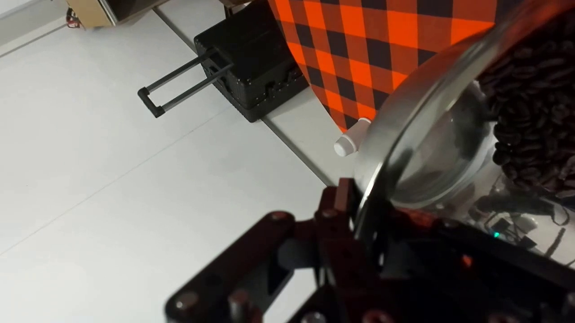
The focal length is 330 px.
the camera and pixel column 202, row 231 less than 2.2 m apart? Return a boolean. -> true
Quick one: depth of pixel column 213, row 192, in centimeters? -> 144.5 cm
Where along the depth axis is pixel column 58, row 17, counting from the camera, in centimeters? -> 212.4 cm
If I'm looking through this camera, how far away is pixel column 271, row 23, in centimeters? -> 161.2 cm
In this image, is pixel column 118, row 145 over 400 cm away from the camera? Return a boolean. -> false
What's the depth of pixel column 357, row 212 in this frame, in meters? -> 0.133 m
